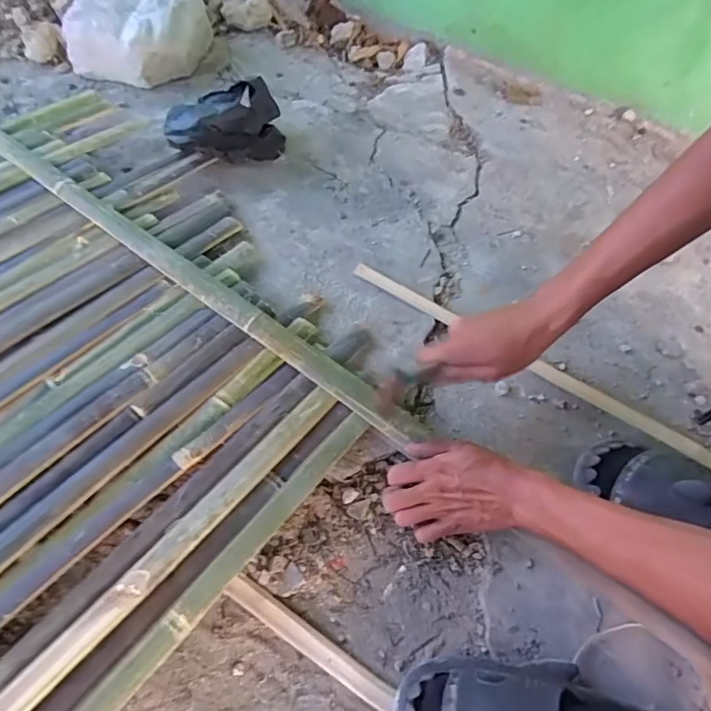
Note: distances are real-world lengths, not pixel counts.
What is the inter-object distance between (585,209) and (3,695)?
95.0 centimetres

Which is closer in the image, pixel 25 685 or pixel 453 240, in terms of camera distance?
pixel 25 685

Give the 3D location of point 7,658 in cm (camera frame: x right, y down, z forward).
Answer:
(-30.5, 26.5, 40.2)

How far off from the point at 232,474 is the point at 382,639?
9.22 inches

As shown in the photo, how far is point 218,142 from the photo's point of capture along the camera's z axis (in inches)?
31.46

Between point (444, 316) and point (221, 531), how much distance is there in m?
0.409

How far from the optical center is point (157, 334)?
61.4 centimetres

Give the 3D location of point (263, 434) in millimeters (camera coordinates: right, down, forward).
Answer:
(-105, 91, 545)

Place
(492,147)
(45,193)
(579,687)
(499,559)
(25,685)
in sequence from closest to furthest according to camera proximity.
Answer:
(25,685)
(579,687)
(499,559)
(45,193)
(492,147)

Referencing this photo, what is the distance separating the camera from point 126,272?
2.201 ft

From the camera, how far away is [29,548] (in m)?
0.450

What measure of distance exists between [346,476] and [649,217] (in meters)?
0.393

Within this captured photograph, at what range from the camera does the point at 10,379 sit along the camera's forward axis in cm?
56.0

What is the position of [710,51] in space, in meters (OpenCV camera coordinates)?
(0.553, -0.472, 0.812)

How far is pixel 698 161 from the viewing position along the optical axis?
0.432 metres

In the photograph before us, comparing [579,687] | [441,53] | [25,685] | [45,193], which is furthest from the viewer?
[441,53]

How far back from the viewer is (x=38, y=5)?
112.9 centimetres

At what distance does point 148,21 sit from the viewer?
985 millimetres

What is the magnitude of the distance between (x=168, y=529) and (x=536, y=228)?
0.690 m

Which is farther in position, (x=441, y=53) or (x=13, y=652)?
(x=441, y=53)

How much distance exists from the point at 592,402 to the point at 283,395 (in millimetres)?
401

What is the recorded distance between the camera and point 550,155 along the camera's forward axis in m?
0.885

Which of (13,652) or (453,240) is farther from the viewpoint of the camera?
(453,240)
